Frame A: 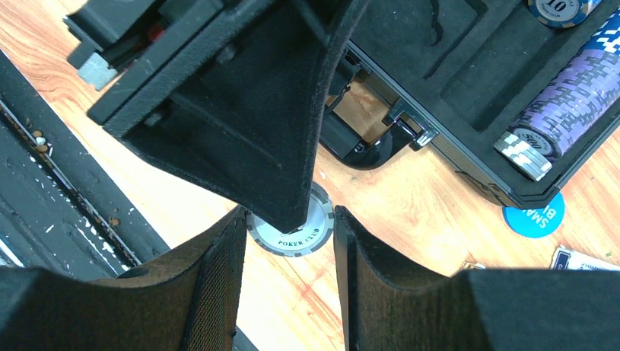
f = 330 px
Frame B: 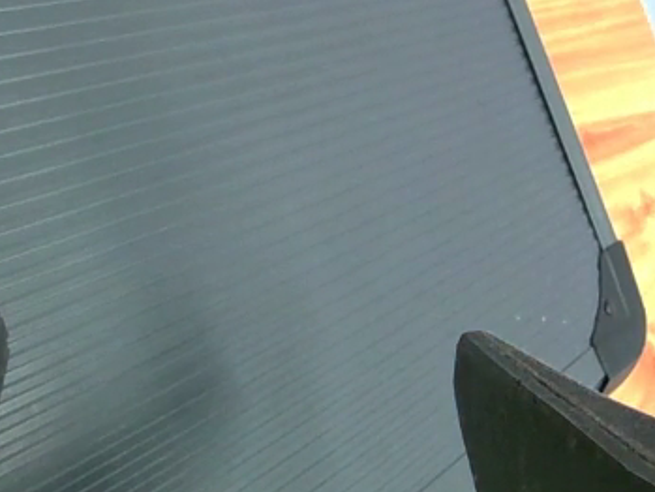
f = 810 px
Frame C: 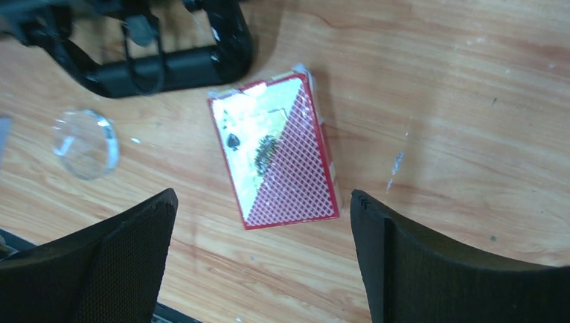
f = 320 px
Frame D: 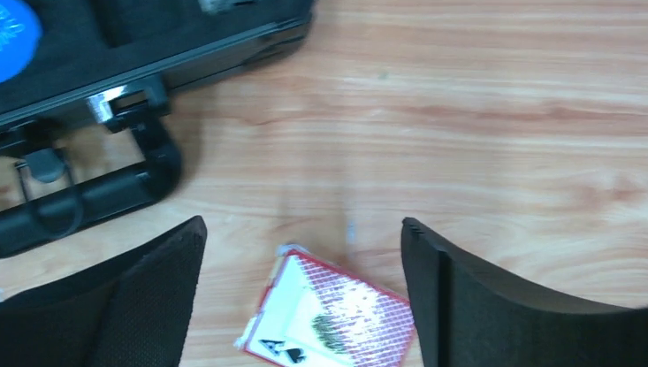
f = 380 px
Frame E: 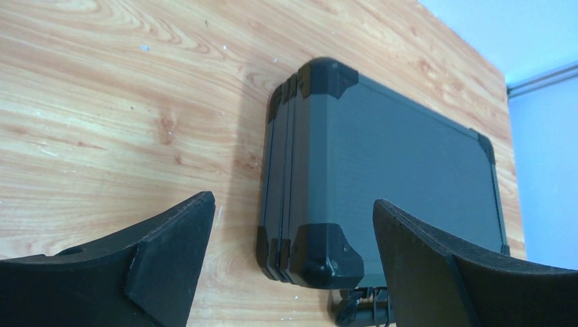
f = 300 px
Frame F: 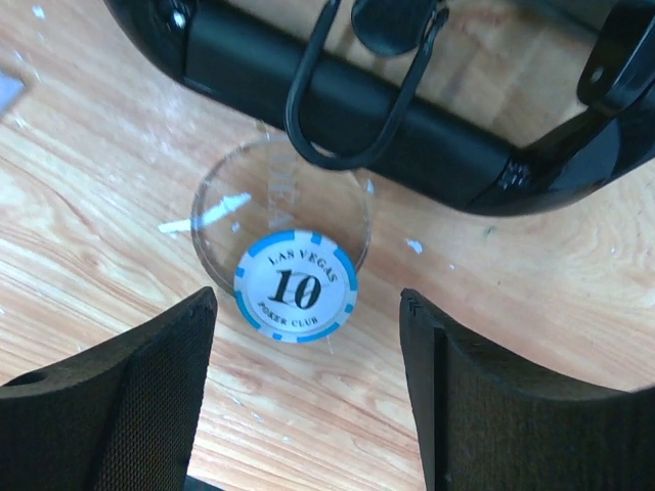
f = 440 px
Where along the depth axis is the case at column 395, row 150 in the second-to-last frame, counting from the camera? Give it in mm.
301 mm
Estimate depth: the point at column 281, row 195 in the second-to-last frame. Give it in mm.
272 mm
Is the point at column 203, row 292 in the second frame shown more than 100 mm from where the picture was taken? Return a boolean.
True
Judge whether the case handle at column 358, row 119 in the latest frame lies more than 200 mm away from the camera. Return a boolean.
False
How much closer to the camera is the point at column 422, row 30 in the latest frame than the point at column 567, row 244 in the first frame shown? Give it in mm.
178 mm
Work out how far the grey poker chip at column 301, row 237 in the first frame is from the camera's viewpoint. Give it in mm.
149 mm
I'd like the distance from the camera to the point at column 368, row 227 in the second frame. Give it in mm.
223 mm
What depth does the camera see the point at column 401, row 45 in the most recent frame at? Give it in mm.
105 mm
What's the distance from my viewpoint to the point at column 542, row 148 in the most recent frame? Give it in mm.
116 mm
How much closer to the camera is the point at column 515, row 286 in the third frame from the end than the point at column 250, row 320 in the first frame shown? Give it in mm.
192 mm
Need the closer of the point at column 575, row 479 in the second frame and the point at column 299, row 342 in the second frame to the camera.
The point at column 575, row 479 in the second frame
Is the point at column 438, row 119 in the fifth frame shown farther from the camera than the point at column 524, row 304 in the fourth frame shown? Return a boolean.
True
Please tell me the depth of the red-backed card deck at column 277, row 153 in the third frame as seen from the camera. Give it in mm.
195 mm
